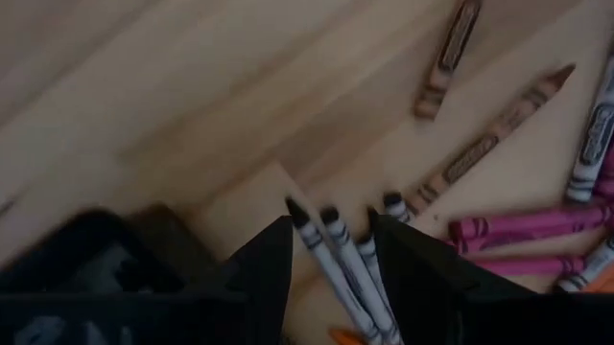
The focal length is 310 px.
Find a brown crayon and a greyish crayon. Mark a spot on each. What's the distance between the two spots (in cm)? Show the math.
Brown crayon: at (523, 108), depth ≈ 13.6 cm
Greyish crayon: at (310, 234), depth ≈ 13.8 cm
Difference across the image ≈ 11.0 cm
Depth difference = 13.8 - 13.6 = 0.2 cm
Total distance = sqrt(difference across the image^2 + depth difference^2) = sqrt(11.0^2 + 0.2^2) = 11.0 cm
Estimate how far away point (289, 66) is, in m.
0.121
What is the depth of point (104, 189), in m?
0.124
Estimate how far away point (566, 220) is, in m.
0.149
